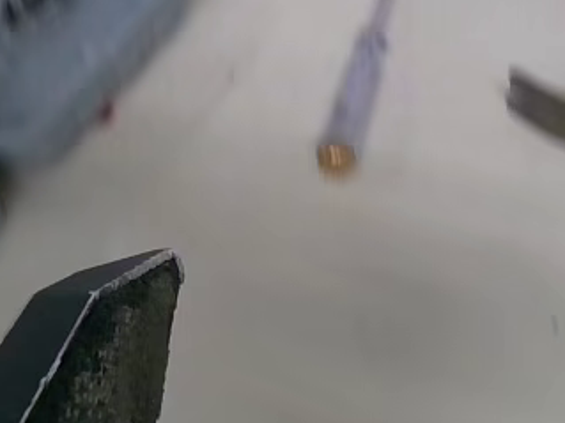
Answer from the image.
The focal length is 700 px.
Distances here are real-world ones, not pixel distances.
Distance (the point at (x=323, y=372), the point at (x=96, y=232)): 9.4cm.
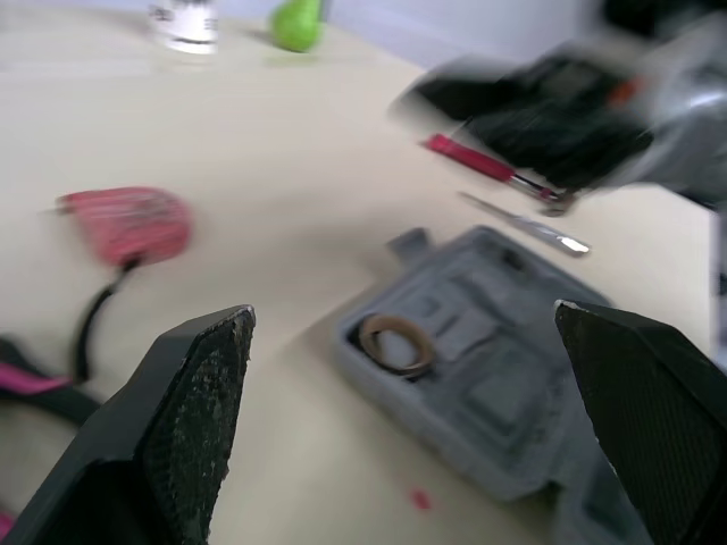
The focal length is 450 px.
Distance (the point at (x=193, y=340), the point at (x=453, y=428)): 15.4cm.
